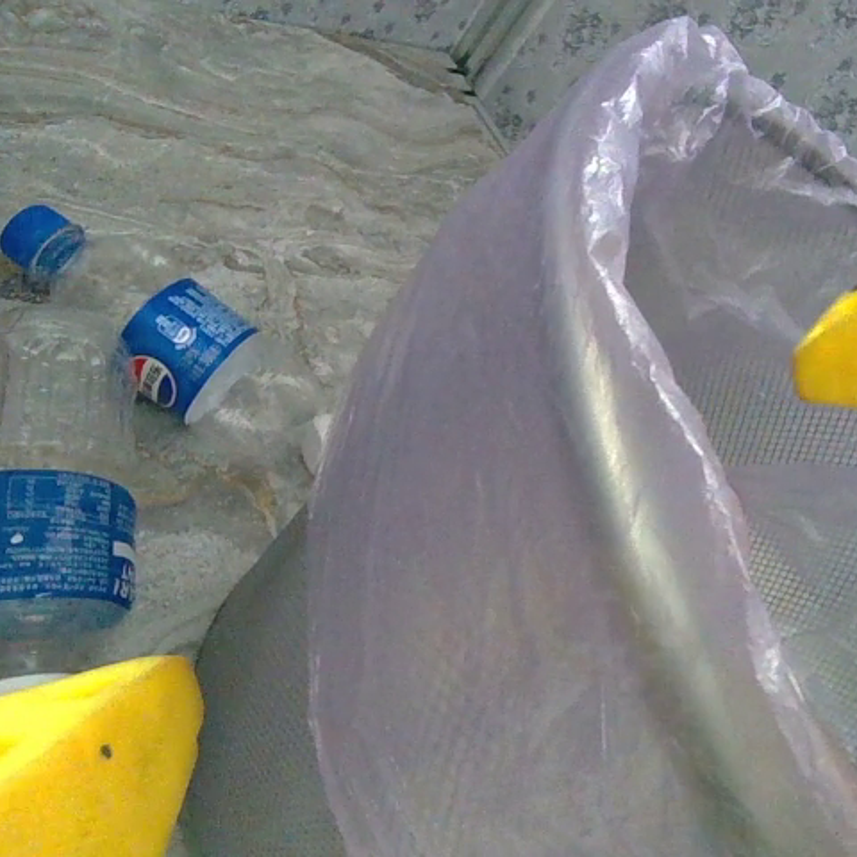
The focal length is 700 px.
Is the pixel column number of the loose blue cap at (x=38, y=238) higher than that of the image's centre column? no
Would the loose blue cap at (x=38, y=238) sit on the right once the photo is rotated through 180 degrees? yes
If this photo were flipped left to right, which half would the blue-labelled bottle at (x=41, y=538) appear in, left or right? right
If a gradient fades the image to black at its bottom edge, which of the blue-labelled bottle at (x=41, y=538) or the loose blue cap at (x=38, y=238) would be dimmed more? the blue-labelled bottle
